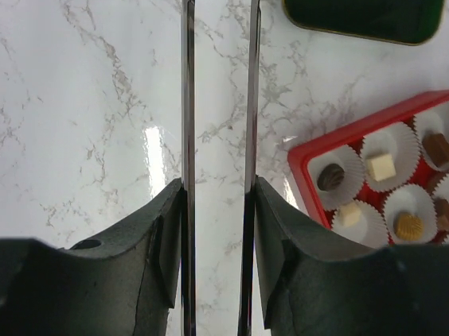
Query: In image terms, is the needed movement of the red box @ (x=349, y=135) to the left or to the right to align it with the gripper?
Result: left
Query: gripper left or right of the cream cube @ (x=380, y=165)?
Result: left
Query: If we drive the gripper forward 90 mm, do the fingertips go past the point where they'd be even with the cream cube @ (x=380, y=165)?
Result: no
